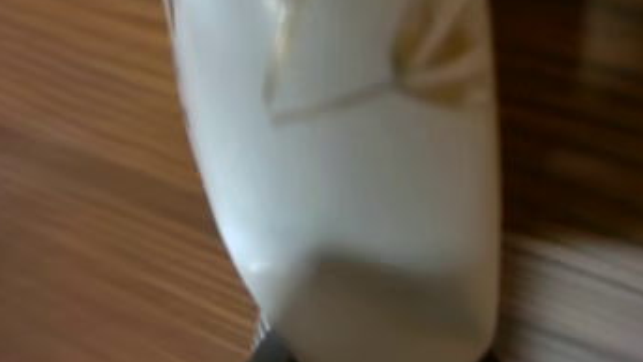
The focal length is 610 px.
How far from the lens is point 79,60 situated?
5.51 inches

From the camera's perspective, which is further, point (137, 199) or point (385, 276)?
point (137, 199)

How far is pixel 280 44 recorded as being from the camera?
6.8 cm

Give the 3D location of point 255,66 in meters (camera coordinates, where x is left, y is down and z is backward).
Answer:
(0.007, -0.013, -0.069)

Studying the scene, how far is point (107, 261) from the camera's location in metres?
0.164

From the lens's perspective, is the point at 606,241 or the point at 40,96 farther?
the point at 40,96

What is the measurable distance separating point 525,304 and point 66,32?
0.113 metres

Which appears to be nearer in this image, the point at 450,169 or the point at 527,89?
the point at 450,169

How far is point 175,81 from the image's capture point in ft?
0.424

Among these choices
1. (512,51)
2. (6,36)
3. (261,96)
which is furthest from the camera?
(6,36)

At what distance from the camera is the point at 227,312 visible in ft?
0.492

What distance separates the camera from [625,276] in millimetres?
100

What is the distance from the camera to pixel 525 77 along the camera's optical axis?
9.4 cm

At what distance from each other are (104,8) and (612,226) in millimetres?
109

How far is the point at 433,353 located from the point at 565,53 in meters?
0.049

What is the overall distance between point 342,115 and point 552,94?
0.142ft

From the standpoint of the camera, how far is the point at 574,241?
10.2 cm

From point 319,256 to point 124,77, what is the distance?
82 millimetres

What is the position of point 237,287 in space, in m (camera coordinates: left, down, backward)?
(0.019, 0.024, -0.145)

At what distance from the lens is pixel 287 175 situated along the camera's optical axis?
71 millimetres

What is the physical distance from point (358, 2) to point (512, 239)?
0.059m

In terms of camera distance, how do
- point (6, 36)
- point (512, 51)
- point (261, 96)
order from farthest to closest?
point (6, 36) → point (512, 51) → point (261, 96)

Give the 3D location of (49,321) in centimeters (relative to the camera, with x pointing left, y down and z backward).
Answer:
(7.8, 4.0, -18.8)
